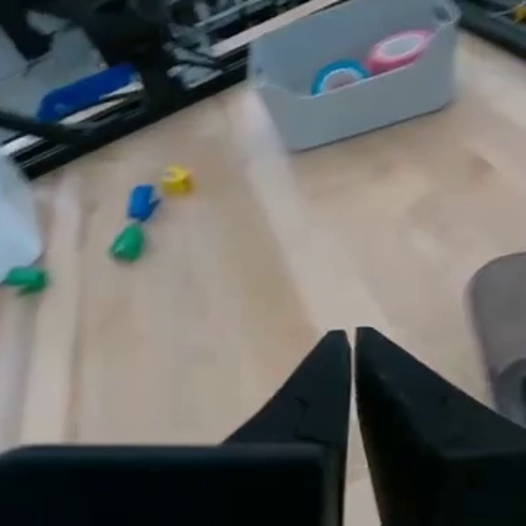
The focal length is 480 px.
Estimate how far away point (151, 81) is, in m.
0.63
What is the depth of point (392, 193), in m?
0.40
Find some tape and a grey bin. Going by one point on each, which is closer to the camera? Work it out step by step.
Tape: pixel (341, 73), depth ≈ 47.4 cm
Grey bin: pixel (335, 35), depth ≈ 52.5 cm
Depths: 47.4 < 52.5
Closer to the camera: tape
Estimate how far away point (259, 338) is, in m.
0.34
